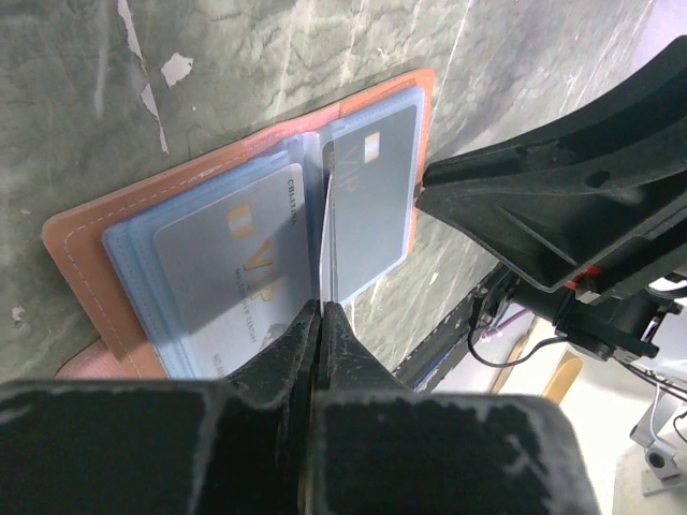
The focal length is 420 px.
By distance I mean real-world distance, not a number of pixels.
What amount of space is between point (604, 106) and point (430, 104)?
2.94 inches

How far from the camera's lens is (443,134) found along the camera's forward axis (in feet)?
0.750

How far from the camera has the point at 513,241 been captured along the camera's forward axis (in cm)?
21.0

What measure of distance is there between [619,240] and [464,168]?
7.5 centimetres

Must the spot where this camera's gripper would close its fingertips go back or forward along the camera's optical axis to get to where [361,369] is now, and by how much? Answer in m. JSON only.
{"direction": "back", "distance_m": 0.063}

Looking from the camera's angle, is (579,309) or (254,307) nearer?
(254,307)

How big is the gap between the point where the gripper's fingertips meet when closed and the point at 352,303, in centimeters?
8.6

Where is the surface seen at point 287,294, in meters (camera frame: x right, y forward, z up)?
(-0.022, 0.166, -0.014)

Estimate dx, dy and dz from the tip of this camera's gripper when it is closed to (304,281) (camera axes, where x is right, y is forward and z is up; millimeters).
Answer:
(-17, 23, 10)

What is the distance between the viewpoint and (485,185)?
188 mm

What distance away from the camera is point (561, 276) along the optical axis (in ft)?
0.657

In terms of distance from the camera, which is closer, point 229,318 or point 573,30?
point 229,318

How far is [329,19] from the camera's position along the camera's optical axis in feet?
0.447

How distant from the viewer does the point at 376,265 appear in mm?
213

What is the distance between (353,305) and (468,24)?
15.3 cm

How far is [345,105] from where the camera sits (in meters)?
0.156

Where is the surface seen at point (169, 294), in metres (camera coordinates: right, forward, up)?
(-0.051, 0.124, -0.010)

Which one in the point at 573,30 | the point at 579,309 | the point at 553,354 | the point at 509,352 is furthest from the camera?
the point at 553,354

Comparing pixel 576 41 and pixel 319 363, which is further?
pixel 576 41

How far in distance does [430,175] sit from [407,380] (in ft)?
0.717

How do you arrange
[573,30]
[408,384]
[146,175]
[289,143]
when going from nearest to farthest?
[146,175] < [289,143] < [573,30] < [408,384]

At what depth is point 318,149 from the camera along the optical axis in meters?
0.149

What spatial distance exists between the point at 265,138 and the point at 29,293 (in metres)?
0.078

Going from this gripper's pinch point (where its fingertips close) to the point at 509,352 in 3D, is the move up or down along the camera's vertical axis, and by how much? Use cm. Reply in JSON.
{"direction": "down", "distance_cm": 16.3}

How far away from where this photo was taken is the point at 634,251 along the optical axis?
18.2 cm

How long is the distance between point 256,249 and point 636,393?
108.9 cm

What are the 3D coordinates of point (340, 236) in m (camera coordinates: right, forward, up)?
(-0.001, 0.180, 0.010)
